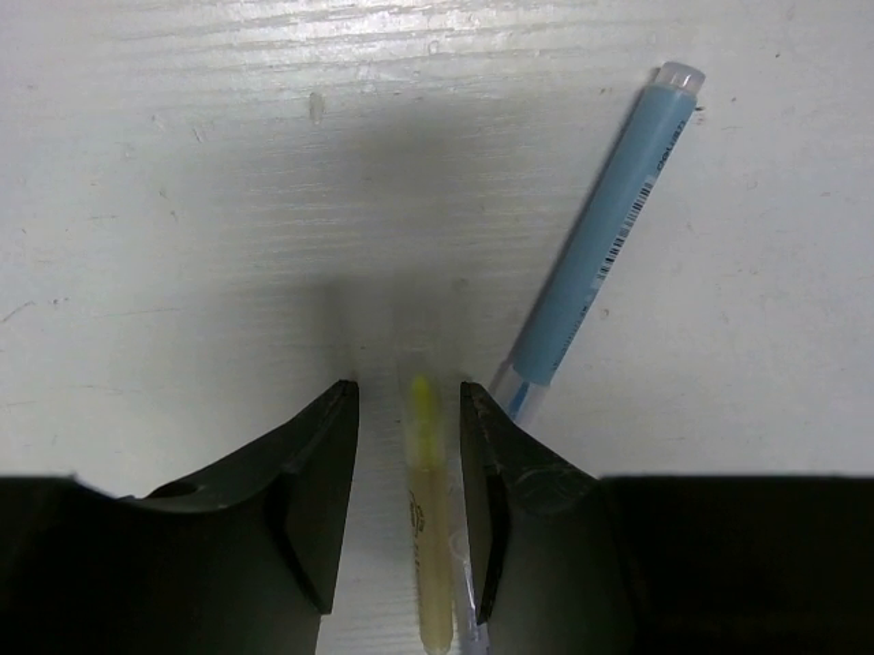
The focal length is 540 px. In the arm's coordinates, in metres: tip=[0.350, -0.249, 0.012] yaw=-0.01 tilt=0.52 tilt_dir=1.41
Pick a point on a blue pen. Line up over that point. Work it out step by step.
Blue pen: pixel (601, 239)
Where the gripper would land: (407, 390)
Gap right in the image ≈ 0.048 m
Gap up in the image ≈ 0.042 m
Image right, in the arm's axes = (cos(yaw), sin(yaw)) = (cos(-0.01), sin(-0.01)) = (1.000, -0.010)
Image up, in the arm's axes = (-sin(yaw), cos(yaw)) = (0.010, 1.000)
Move = gap right × image right + gap up × image up = 0.048 × (1.000, -0.010) + 0.042 × (0.010, 1.000) = (0.048, 0.042) m
New position = tip + move = (0.350, -0.249) + (0.048, 0.042) = (0.398, -0.207) m
Length of the move = √(0.048² + 0.042²) = 0.064 m
Already lined up (within 0.02 m)? 0.064 ≥ 0.02, so no
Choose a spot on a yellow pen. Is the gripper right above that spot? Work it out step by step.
Yellow pen: pixel (426, 546)
Where the gripper would land: (407, 390)
Gap right in the image ≈ 0.006 m
Gap up in the image ≈ -0.054 m
Image right, in the arm's axes = (cos(yaw), sin(yaw)) = (cos(-0.01), sin(-0.01)) = (1.000, -0.010)
Image up, in the arm's axes = (-sin(yaw), cos(yaw)) = (0.010, 1.000)
Move = gap right × image right + gap up × image up = 0.006 × (1.000, -0.010) + (-0.054) × (0.010, 1.000) = (0.005, -0.054) m
New position = tip + move = (0.350, -0.249) + (0.005, -0.054) = (0.355, -0.303) m
Length of the move = √(0.005² + (-0.054)²) = 0.054 m
Lined up (within 0.02 m)? 0.054 ≥ 0.02, so no
